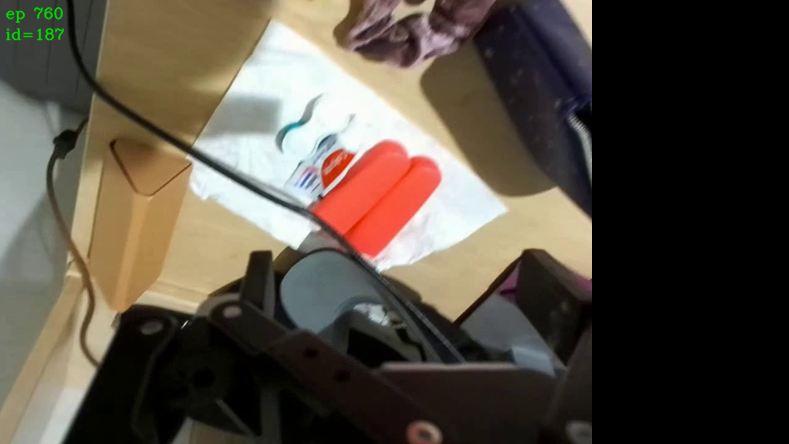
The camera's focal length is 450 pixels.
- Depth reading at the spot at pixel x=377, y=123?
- approx. 14.7 inches
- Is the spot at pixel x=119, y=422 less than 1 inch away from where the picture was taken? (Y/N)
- N
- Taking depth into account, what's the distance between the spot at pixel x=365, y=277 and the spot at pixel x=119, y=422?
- approx. 15.5 inches
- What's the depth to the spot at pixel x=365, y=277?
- approx. 18.2 inches
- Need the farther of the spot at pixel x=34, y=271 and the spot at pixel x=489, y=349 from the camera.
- the spot at pixel x=34, y=271
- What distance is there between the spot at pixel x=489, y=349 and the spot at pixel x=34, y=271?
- approx. 27.4 inches
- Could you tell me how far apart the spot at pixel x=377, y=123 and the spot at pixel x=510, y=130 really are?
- approx. 4.6 inches
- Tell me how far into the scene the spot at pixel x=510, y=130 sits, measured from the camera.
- approx. 15.0 inches
